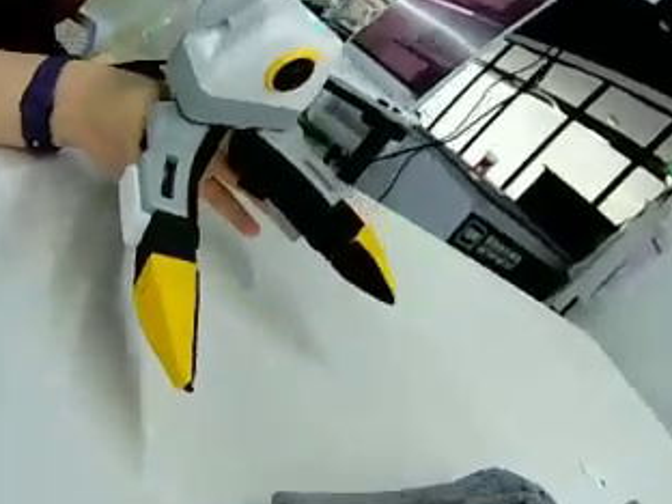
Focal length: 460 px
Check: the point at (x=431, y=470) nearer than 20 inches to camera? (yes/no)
Yes
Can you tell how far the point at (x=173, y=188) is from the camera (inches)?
About 7.3 inches
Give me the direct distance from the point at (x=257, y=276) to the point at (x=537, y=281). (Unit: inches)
About 100.5 inches
